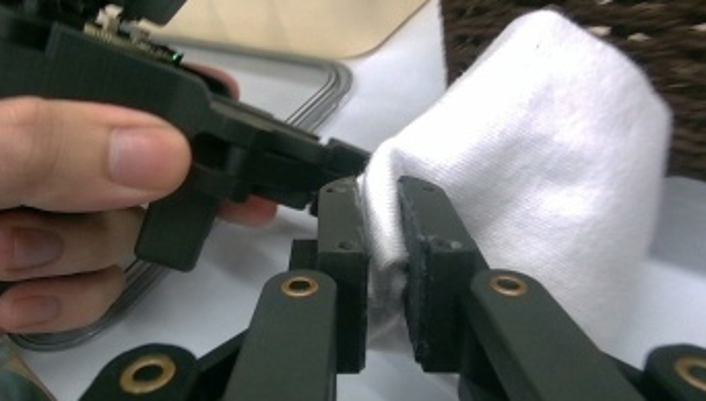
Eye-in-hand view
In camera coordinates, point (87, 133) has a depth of 0.09 meters.
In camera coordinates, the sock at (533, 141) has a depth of 0.09 meters.
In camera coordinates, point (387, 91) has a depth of 0.24 meters.
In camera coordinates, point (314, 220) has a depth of 0.18 meters.
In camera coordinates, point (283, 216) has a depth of 0.19 meters.
